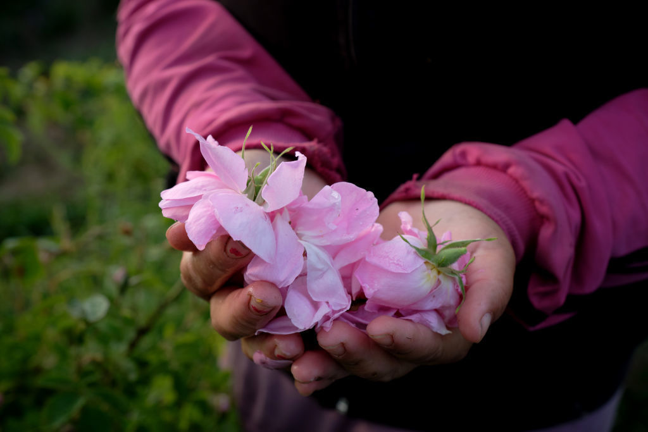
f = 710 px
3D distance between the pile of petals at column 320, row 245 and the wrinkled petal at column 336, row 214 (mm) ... 21
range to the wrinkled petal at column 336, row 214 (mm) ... 350
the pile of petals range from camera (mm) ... 362
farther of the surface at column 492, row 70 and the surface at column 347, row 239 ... surface at column 492, row 70
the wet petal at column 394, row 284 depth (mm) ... 359
